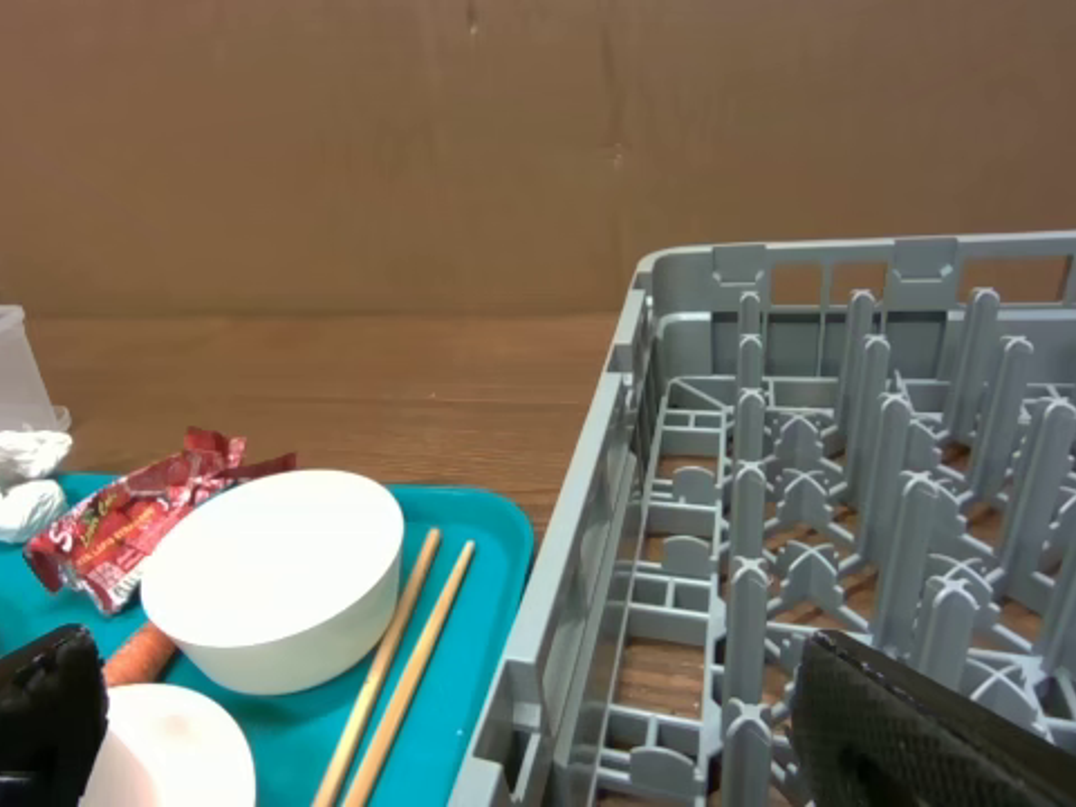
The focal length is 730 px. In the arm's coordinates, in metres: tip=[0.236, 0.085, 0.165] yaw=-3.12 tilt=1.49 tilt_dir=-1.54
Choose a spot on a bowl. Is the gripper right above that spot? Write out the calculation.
Bowl: pixel (270, 572)
Spot straight below the gripper: below the picture
Offset right in the picture ≈ -0.104 m
Offset up in the picture ≈ 0.185 m
Picture right, in the arm's axes = (cos(yaw), sin(yaw)) = (cos(-3.12), sin(-3.12)) = (-1.000, -0.022)
Picture up, in the arm's axes = (-sin(yaw), cos(yaw)) = (0.022, -1.000)
Move = offset right × picture right + offset up × picture up = -0.104 × (-1.000, -0.022) + 0.185 × (0.022, -1.000) = (0.108, -0.183) m
Goal = tip + move = (0.236, 0.085) + (0.108, -0.183) = (0.344, -0.098) m
Length of the move = √(0.108² + (-0.183)²) = 0.212 m
Lined up (within 0.02 m)? 0.212 ≥ 0.02, so no
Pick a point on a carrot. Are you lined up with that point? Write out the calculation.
Carrot: pixel (135, 662)
Spot straight below the gripper: below the picture
Offset right in the picture ≈ -0.165 m
Offset up in the picture ≈ 0.157 m
Picture right, in the arm's axes = (cos(yaw), sin(yaw)) = (cos(-3.12), sin(-3.12)) = (-1.000, -0.022)
Picture up, in the arm's axes = (-sin(yaw), cos(yaw)) = (0.022, -1.000)
Move = offset right × picture right + offset up × picture up = -0.165 × (-1.000, -0.022) + 0.157 × (0.022, -1.000) = (0.168, -0.153) m
Goal = tip + move = (0.236, 0.085) + (0.168, -0.153) = (0.404, -0.068) m
Length of the move = √(0.168² + (-0.153)²) = 0.227 m
Lined up (within 0.02 m)? 0.227 ≥ 0.02, so no
